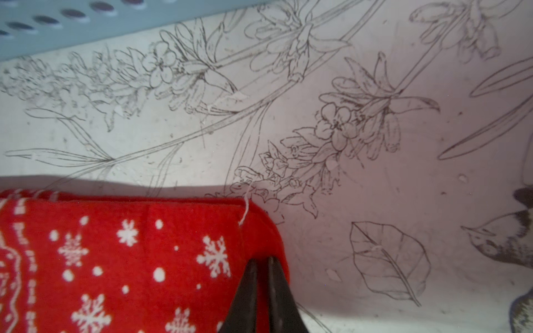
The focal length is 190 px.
The range from the camera to the snowflake sock is 0.099 meters.
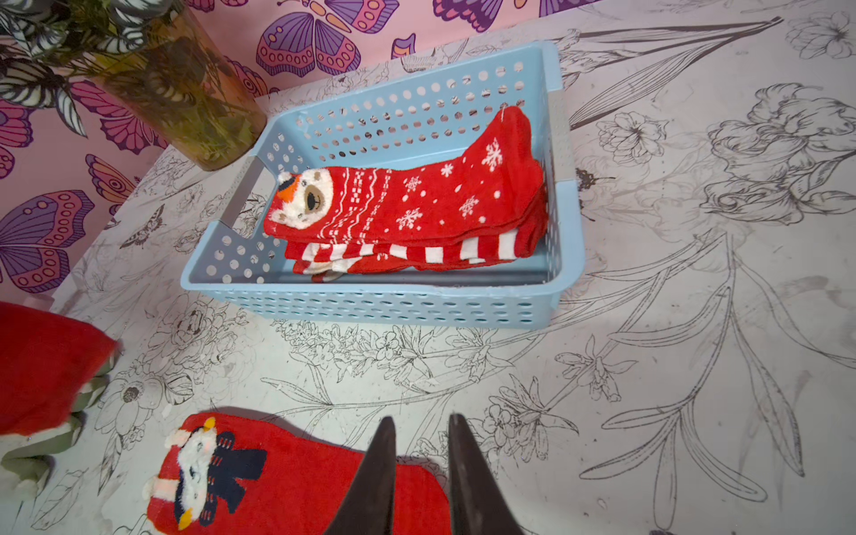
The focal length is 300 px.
The range from the camera to the snowflake sock at pixel <435, 205> is 0.233 meters.
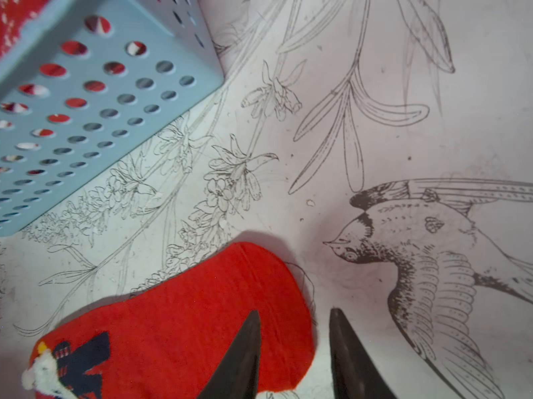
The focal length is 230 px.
The range from the camera to the snowflake sock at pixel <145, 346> is 0.159 meters.
